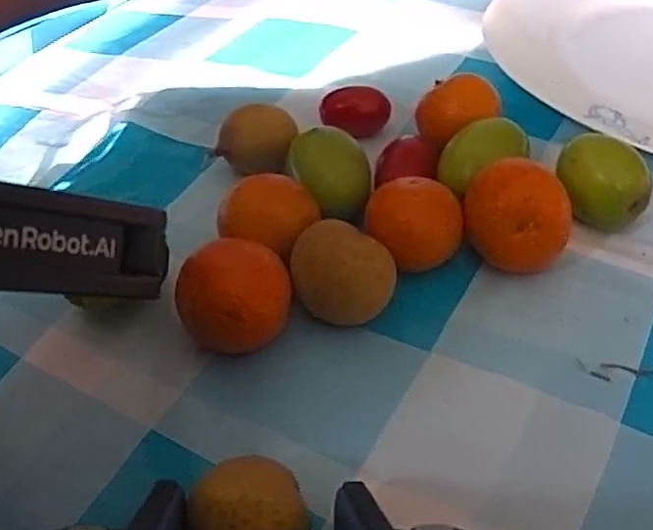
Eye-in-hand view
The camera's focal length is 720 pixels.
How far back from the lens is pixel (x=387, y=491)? Measured from the camera, pixel (x=387, y=491) is 6.8 inches away.
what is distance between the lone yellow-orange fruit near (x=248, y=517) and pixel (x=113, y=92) As the crow flies, the lone yellow-orange fruit near (x=248, y=517) to pixel (x=113, y=92) is 10.0 inches.
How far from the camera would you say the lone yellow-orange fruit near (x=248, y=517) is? In camera coordinates, the lone yellow-orange fruit near (x=248, y=517) has a depth of 5.1 inches.
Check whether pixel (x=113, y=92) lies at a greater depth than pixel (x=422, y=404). yes
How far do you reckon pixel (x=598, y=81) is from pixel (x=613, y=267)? Between pixel (x=598, y=81) and pixel (x=613, y=267), the distance is 4.5 inches.
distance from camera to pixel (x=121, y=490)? Pixel (x=121, y=490) sits 7.0 inches from the camera.
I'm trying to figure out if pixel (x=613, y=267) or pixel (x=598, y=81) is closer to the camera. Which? Of pixel (x=613, y=267) and pixel (x=598, y=81), the shallower in depth is pixel (x=613, y=267).
